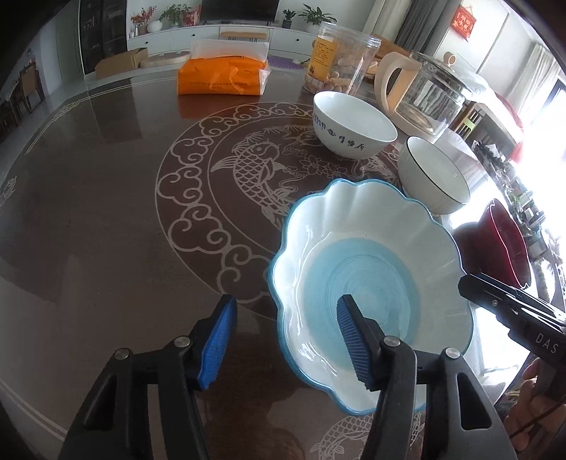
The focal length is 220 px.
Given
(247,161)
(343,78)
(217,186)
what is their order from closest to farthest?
(217,186), (247,161), (343,78)

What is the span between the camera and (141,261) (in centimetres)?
14.8

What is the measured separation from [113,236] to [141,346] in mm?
99

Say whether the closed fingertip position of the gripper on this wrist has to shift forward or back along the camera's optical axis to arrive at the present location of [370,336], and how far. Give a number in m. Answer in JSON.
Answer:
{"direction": "back", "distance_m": 0.050}

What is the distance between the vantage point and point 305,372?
0.301 feet

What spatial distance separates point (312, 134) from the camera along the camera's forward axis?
268mm

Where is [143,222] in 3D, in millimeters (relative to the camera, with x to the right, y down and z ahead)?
(-127, -18, 163)

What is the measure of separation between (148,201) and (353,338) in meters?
0.20

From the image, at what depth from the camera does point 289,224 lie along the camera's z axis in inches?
5.01

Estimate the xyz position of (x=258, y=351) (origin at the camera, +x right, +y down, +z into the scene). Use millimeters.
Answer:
(-20, 76, 139)

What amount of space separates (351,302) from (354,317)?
0.01m

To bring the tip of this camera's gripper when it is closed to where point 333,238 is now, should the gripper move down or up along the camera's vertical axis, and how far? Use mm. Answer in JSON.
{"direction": "up", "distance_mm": 39}

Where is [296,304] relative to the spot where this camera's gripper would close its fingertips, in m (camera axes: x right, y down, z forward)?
(0.007, 0.008, 0.016)

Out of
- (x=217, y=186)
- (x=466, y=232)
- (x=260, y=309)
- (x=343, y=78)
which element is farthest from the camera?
(x=343, y=78)

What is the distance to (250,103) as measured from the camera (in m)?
0.28

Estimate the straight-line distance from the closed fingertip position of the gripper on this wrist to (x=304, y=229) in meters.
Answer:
0.05

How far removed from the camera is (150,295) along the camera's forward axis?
0.14 m

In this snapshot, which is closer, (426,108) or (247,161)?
(247,161)

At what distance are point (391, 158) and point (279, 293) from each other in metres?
0.29

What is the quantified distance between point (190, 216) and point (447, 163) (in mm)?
334

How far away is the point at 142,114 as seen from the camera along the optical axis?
233 millimetres

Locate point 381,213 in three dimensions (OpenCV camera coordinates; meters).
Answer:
(0.085, -0.026, 0.179)

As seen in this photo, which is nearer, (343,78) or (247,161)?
(247,161)

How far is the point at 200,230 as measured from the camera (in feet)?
0.56

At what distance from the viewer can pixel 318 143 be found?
0.26m

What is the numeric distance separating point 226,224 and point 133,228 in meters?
0.09
